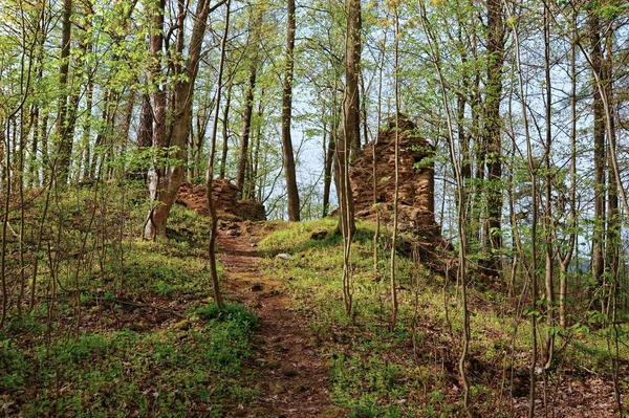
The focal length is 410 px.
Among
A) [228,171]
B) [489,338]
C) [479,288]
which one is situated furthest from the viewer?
[228,171]

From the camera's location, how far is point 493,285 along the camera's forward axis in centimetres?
1176

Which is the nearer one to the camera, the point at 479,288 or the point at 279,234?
the point at 479,288

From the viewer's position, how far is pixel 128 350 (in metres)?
5.34

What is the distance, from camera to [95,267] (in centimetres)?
795

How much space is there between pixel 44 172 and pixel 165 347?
483cm

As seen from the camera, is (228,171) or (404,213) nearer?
(404,213)

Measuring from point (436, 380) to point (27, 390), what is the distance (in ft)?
15.9

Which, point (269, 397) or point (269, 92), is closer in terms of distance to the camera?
point (269, 397)

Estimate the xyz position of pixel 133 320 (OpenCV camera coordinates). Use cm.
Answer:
(-284, 175, 638)

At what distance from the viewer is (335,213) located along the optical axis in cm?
1518

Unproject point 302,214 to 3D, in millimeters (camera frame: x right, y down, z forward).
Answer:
(-975, 424, 32844)

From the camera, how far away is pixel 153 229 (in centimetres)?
1062

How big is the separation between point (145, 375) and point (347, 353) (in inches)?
114

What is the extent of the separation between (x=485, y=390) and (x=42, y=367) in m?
5.55

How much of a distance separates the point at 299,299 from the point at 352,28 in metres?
5.92

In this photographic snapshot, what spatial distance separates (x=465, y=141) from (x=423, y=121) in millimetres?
2667

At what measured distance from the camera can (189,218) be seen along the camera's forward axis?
14352 millimetres

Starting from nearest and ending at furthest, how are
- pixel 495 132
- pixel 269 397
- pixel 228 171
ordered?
pixel 269 397 < pixel 495 132 < pixel 228 171

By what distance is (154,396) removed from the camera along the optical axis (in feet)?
15.0

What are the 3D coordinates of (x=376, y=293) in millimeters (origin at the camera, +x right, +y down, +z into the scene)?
(1320, 1797, 8594)

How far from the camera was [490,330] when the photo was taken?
7.66 meters

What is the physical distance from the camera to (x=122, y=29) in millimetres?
6758
